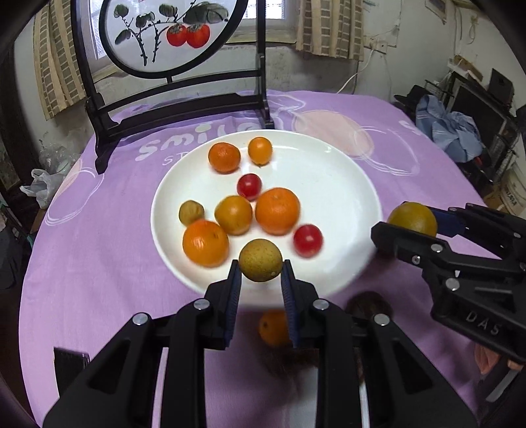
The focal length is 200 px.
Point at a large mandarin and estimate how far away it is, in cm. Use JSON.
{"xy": [277, 210], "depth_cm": 18.6}
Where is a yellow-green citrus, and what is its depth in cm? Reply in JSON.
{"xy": [413, 218], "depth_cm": 10.0}
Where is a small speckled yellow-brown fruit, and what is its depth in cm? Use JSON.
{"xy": [261, 260], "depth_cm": 10.5}
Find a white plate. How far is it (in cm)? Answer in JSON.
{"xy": [345, 184], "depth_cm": 24.6}
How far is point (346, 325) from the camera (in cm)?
6.2
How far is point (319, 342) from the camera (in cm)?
6.5
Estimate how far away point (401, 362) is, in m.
0.044
